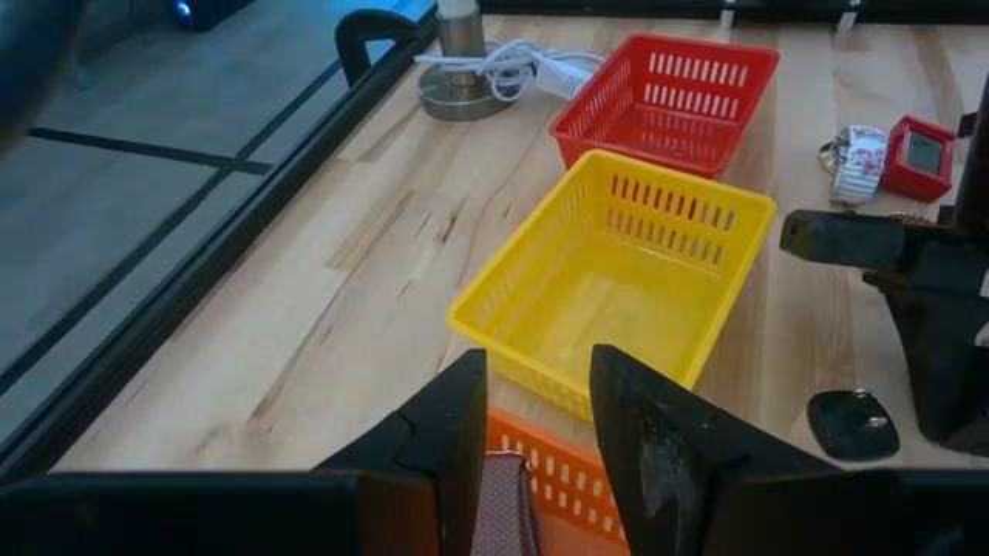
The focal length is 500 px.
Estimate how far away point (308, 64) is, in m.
2.63
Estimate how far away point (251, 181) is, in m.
1.98
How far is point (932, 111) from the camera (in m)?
0.38
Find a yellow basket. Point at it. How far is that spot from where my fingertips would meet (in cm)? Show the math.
Where the fingertips would meet: pixel (544, 370), depth ≈ 11.0 cm
Yellow basket: pixel (623, 263), depth ≈ 31.8 cm
Ahead = object depth − fingertip depth = 31.8 − 11.0 = 20.8 cm
Right of the fingertips ≈ 7.0 cm
Down from the fingertips ≈ -3.1 cm
Straight-line distance = √(ahead² + right² + down²) = √(20.8² + 7.0² + (-3.1)²) = 22.2 cm
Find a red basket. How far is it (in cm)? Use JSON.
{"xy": [665, 105], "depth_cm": 41.8}
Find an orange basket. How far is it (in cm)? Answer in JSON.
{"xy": [572, 488], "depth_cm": 20.6}
